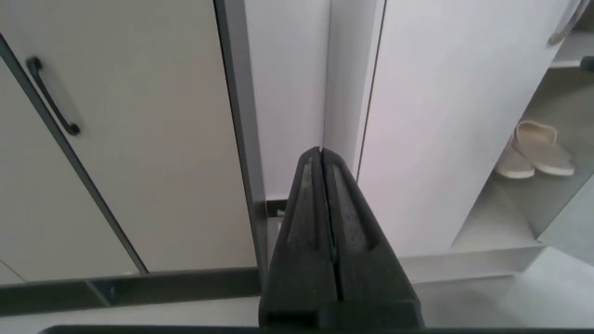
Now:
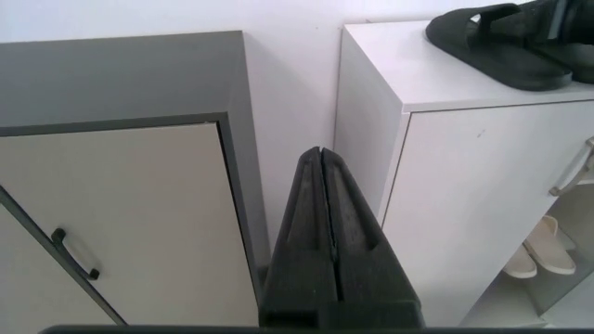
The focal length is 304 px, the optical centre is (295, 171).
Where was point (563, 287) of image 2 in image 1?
[562, 196]
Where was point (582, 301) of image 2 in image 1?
[581, 209]
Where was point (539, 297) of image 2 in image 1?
[537, 218]
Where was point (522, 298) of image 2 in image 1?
[520, 224]
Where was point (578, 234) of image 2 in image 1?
[577, 140]
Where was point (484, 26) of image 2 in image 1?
out of view
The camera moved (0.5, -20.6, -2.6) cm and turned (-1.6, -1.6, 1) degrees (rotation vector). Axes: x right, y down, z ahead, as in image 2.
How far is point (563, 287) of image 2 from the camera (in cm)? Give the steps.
In image 1: (562, 196)
Lens distortion: small
Corrected for the turn = (562, 196) rotated by (1.6, 1.6, -1) degrees = (577, 183)
Disparity in y = 183 - 287 = -104 px
Pixels from centre = 183 - 171 = 12 px
Depth = (focal length * move down - pixels from centre * move ahead) / disparity = (304 * (-20.6) - 12 * (-2.6)) / (-104) = (-6262.4 - (-31.2)) / (-104) = -6231.2 / (-104) = 59.9 cm
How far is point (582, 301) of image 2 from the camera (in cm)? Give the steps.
In image 1: (581, 209)
Lens distortion: small
Corrected for the turn = (581, 209) rotated by (1.6, 1.6, -1) degrees = (597, 196)
Disparity in y = 196 - 301 = -105 px
Pixels from centre = 196 - 171 = 25 px
Depth = (focal length * move down - pixels from centre * move ahead) / disparity = (304 * (-20.6) - 25 * (-2.6)) / (-105) = (-6262.4 - (-65)) / (-105) = -6197.4 / (-105) = 59.0 cm
